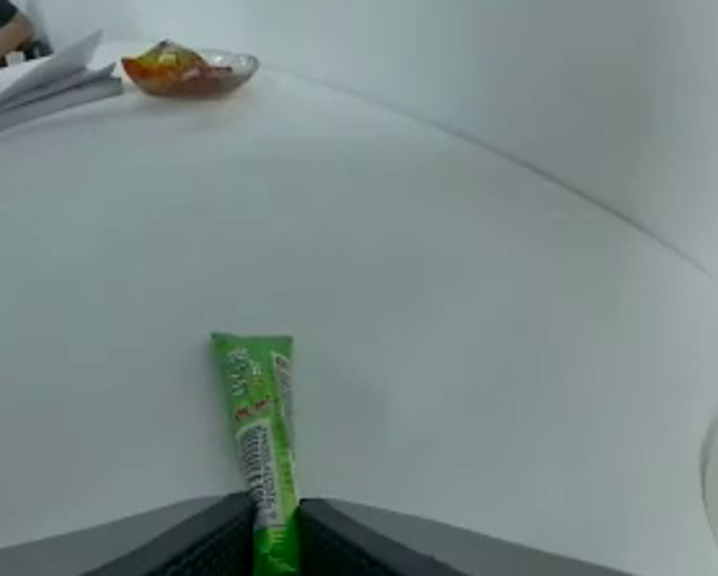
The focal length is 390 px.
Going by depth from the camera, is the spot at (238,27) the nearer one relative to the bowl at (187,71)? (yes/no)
no

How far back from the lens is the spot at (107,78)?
35.2 centimeters

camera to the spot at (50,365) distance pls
13.7 centimeters

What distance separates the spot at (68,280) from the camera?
17.4 centimeters

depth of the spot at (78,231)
20.2 centimeters

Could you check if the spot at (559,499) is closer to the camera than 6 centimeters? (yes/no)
no

